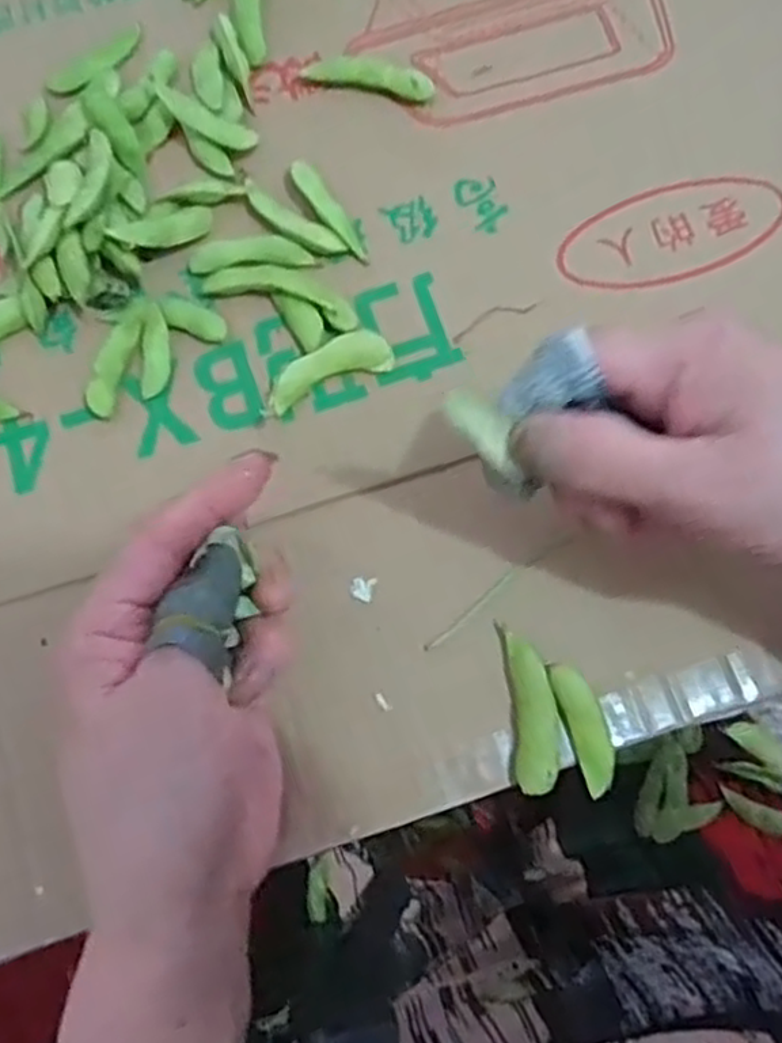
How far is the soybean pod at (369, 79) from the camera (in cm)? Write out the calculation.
Edge pixels: (302, 69), (435, 96)
True size ≈ 5.9 cm
Size in the image = √((435 - 302)² + (96 - 69)²) = 136 px
Focal length ≈ 880 px
Distance = focal length · true size / size in the image = 880 · 5.9 / 136 = 38.2 cm
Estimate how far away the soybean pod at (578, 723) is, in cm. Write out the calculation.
Edge pixels: (555, 663), (601, 798)
True size ≈ 4.9 cm
Size in the image = √((601 - 555)² + (798 - 663)²) = 143 px
Distance = focal length · true size / size in the image = 880 · 4.9 / 143 = 30.2 cm
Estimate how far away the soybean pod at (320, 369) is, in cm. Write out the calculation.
Edge pixels: (268, 404), (392, 348)
True size ≈ 5.3 cm
Size in the image = √((392 - 268)² + (404 - 348)²) = 136 px
Distance = focal length · true size / size in the image = 880 · 5.3 / 136 = 34.3 cm
